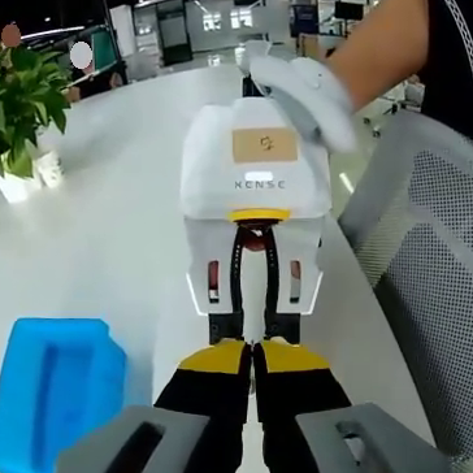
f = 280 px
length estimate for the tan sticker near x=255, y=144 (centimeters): 3.4
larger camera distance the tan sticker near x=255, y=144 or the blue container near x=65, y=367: blue container
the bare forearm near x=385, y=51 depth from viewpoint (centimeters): 20.3
